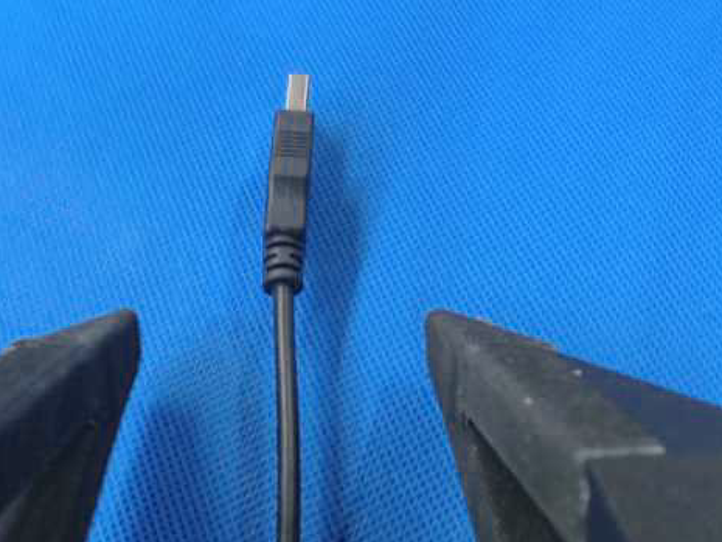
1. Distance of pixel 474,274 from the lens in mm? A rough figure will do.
187 mm.
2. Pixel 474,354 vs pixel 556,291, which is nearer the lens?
Pixel 474,354.
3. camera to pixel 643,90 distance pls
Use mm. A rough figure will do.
212 mm.
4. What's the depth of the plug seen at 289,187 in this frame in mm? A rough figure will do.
174 mm.
